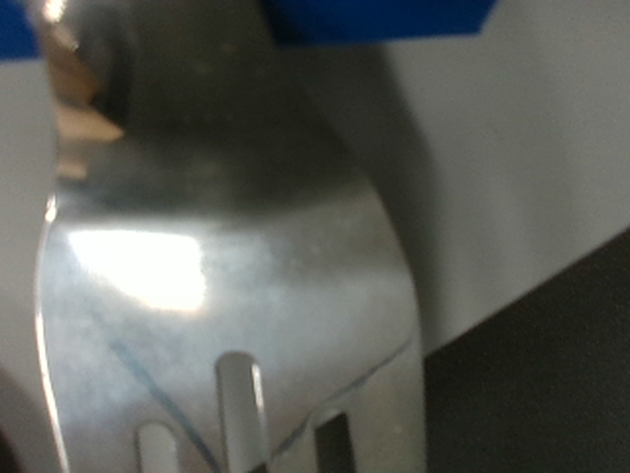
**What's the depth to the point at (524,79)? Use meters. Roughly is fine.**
0.09 meters

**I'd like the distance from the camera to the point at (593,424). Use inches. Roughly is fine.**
9 inches

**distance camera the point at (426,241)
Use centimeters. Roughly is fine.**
10 centimeters

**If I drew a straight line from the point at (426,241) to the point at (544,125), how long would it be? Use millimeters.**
26 millimeters

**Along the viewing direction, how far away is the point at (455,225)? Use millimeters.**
101 millimeters

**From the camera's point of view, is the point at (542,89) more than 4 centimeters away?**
yes

